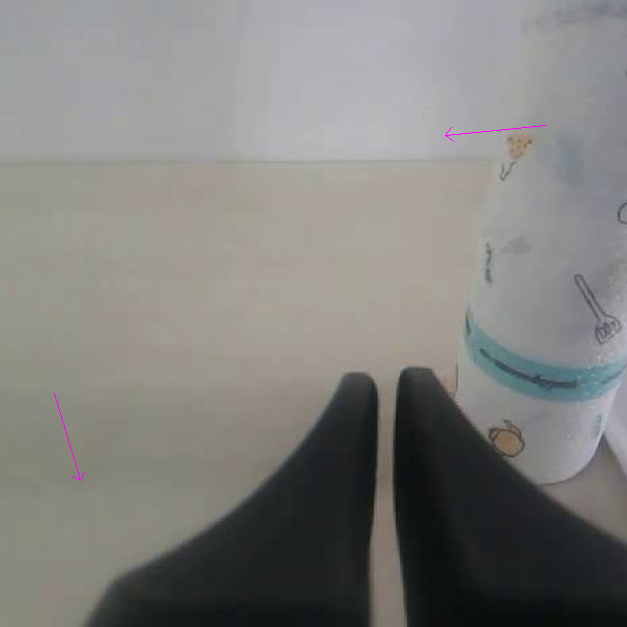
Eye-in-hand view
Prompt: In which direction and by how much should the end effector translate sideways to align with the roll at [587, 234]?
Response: Around 77 millimetres right.

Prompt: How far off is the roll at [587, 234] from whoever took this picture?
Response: 262 millimetres.

